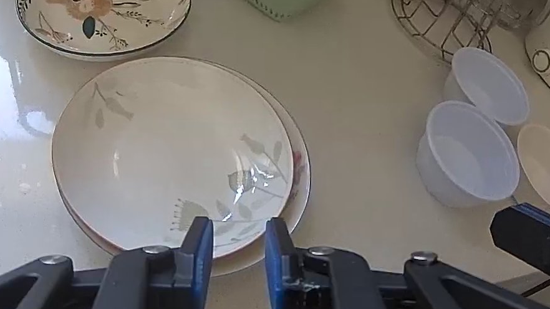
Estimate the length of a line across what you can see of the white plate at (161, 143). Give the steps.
Real size ≈ 18.5 cm
Edge pixels: (52, 145), (292, 165)
Apparent size = √((292 - 52)² + (165 - 145)²) = 241 px
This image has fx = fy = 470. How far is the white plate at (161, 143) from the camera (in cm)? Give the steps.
Depth = focal length · real size / apparent size = 470 · 18.5 / 241 = 36.1 cm
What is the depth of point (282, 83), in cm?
47.9
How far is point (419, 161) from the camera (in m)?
0.444
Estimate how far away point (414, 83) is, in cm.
53.2
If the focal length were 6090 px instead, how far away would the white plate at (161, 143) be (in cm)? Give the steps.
Depth = focal length · real size / apparent size = 6090 · 18.5 / 241 = 467.5 cm
